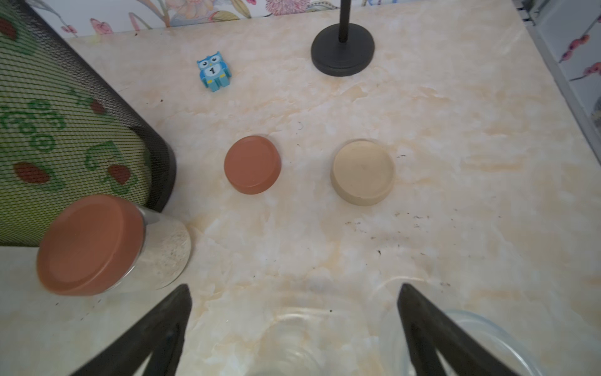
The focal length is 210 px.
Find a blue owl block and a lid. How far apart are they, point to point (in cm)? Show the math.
Blue owl block: at (216, 75), depth ≈ 37.9 cm
Lid: at (92, 240), depth ≈ 18.4 cm
Offset across the image ≈ 22.9 cm
Depth offset = 37.9 - 18.4 = 19.5 cm
Total distance = √(offset across the image² + depth offset²) = √(22.9² + 19.5²) = 30.1 cm
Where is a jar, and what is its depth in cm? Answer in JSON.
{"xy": [113, 246], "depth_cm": 18.1}
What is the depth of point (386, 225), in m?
0.265
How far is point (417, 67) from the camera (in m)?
0.352
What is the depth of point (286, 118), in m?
0.346
